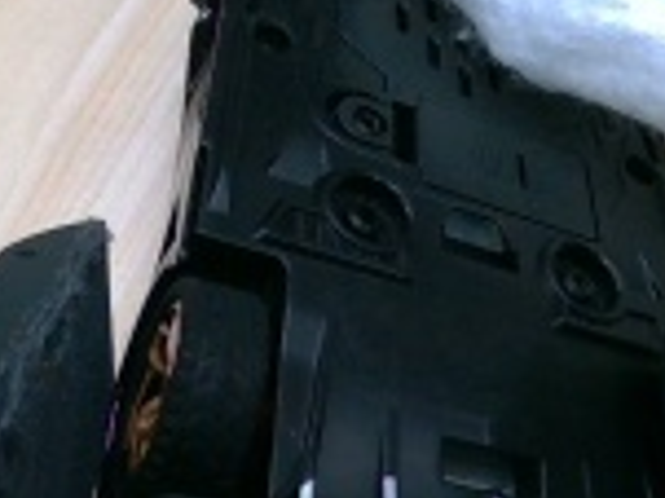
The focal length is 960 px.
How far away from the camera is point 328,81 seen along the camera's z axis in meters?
0.102

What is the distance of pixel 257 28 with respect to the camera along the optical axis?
0.105 m

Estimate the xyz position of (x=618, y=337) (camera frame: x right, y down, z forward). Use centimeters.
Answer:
(2.8, 0.9, 9.5)

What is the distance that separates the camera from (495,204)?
0.328ft

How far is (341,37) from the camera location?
0.107m

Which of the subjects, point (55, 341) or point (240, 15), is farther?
point (240, 15)

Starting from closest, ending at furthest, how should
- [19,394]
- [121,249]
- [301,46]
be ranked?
[19,394], [301,46], [121,249]

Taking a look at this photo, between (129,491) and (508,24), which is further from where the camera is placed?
(508,24)

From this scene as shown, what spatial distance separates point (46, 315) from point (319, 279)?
24 mm

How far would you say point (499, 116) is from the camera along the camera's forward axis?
110mm

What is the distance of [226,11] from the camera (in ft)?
0.344

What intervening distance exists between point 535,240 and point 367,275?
21 mm

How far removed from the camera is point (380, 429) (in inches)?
3.14

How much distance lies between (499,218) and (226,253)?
0.030 m

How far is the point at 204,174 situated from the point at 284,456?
0.093ft

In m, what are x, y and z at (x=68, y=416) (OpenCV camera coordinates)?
(-0.022, 0.014, 0.080)

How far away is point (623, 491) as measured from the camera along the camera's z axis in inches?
3.38
